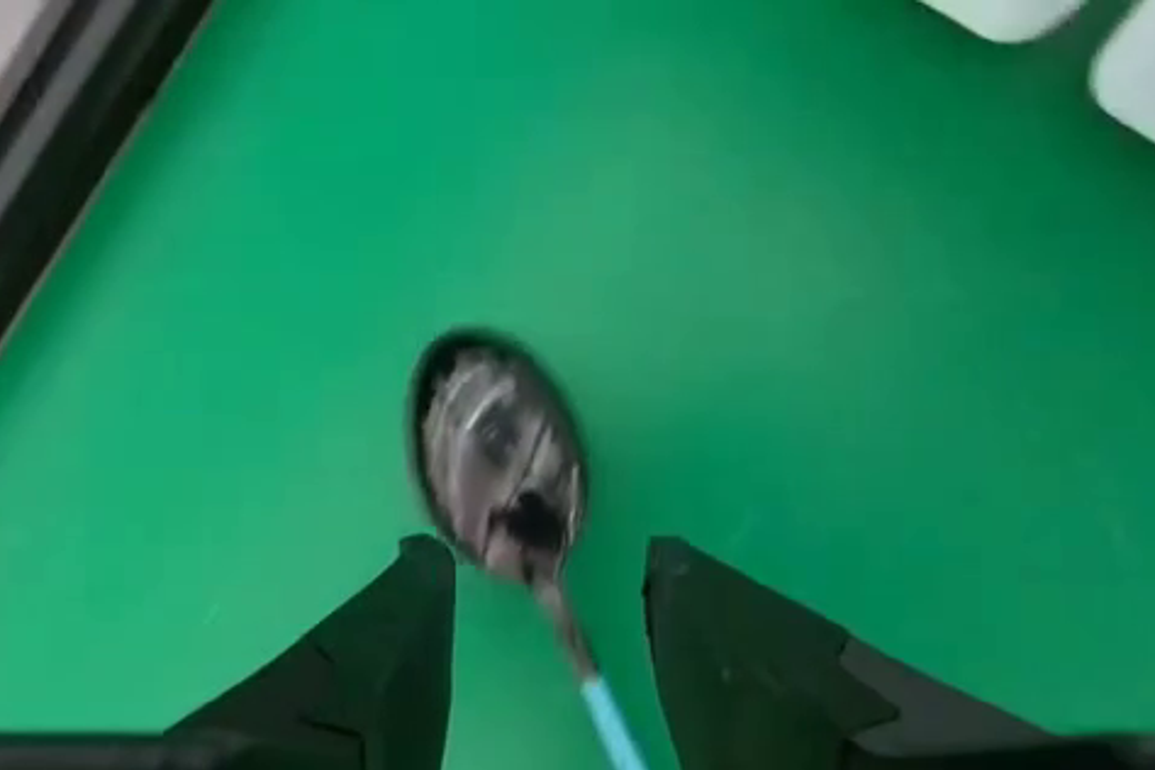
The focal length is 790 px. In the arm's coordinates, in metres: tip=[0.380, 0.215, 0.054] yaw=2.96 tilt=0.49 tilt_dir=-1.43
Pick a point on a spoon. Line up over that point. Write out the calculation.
Spoon: at (522, 539)
Where the gripper would land: (574, 568)
Offset right in the picture ≈ -0.010 m
Offset up in the picture ≈ 0.005 m
Picture right, in the arm's axes = (cos(yaw), sin(yaw)) = (cos(2.96), sin(2.96)) = (-0.984, 0.181)
Picture up, in the arm's axes = (-sin(yaw), cos(yaw)) = (-0.181, -0.984)
Move = offset right × picture right + offset up × picture up = -0.010 × (-0.984, 0.181) + 0.005 × (-0.181, -0.984) = (0.009, -0.007) m
New position = tip + move = (0.380, 0.215) + (0.009, -0.007) = (0.389, 0.208) m
Distance to move = √(0.009² + (-0.007)²) = 0.011 m
Lined up before moving (within 0.02 m)? 0.011 < 0.02, so yes
